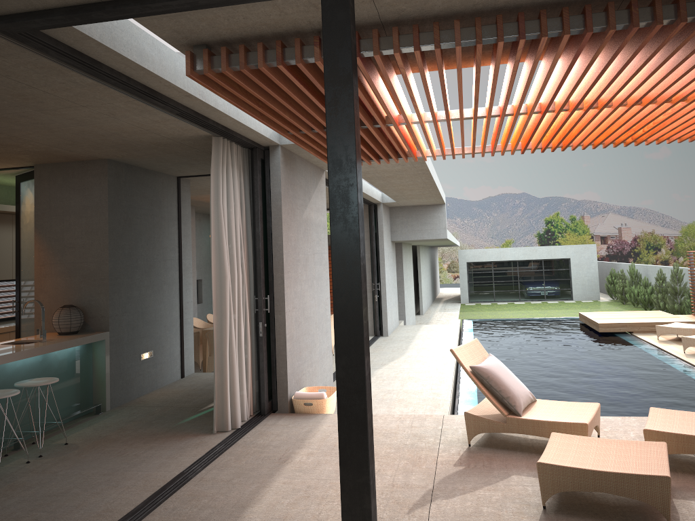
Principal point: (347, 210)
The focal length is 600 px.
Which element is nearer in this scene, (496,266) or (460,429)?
(460,429)

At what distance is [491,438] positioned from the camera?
5376 mm

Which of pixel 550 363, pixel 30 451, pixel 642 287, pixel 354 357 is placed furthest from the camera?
pixel 642 287

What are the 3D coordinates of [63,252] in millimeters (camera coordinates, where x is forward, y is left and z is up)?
(7223, 3420, -512)

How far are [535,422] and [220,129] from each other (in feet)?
12.4

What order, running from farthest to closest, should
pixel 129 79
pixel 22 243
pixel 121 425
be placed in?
1. pixel 22 243
2. pixel 121 425
3. pixel 129 79

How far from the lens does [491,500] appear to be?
4.03 meters

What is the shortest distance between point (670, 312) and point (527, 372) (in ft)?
42.1

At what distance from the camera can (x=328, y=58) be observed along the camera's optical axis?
253cm

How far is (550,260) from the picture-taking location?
30.5 m

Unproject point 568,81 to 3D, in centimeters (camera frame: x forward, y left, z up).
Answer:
(432, -159, 92)

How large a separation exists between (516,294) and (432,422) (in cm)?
2599

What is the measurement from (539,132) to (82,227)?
5.34 metres

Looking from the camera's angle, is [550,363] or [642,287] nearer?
[550,363]

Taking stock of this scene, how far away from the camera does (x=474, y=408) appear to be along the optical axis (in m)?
5.37

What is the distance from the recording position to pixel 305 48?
3431 millimetres

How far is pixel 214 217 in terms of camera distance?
605 cm

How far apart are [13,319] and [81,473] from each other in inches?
212

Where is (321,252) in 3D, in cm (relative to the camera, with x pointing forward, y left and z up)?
(841, 37, -60)

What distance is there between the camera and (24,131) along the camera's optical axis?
18.4 ft

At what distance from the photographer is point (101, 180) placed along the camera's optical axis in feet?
23.6

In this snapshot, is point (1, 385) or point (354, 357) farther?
point (1, 385)

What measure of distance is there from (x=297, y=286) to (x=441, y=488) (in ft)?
10.9
